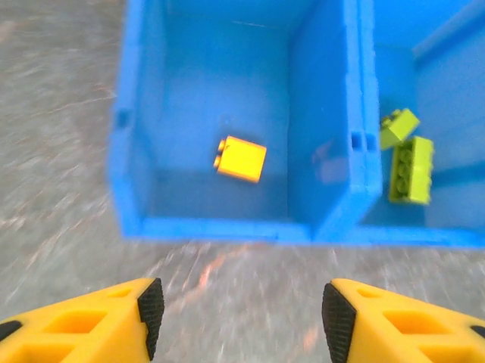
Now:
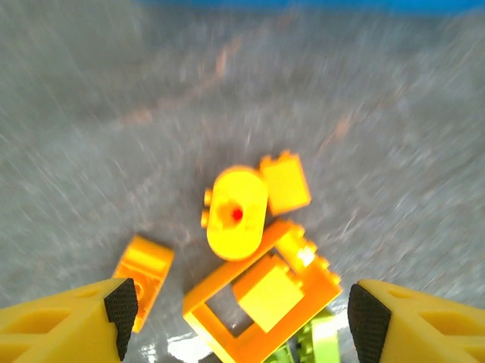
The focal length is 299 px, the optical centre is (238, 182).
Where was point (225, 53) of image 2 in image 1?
[208, 269]
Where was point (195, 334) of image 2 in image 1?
out of view
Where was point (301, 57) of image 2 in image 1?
[276, 273]
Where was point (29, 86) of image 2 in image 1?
[30, 297]
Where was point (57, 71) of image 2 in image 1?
[58, 283]
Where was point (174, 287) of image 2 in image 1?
out of view
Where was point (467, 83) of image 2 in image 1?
[426, 296]
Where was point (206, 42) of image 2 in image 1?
[193, 259]
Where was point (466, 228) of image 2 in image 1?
out of view
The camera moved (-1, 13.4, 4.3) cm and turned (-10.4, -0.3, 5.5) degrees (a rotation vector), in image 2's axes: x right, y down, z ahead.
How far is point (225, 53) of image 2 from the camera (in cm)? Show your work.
Same point in image 1: (208, 269)
Lens distortion: small
Without the rotation = (208, 269) rotated by (10.4, 0.3, -5.5) degrees = (216, 215)
Parallax in y = 215 - 53 = 162 px
Pixels from centre = 215 - 182 = 33 px
Depth = (focal length * move down - pixels from centre * move ahead) / parallax = (299 * 13.4 - 33 * 4.3) / 162 = (4006.6 - 141.9) / 162 = 3864.7 / 162 = 23.9 cm
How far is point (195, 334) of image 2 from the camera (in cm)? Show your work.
Same point in image 1: out of view, so can't triangulate
Estimated depth: about 23.1 cm
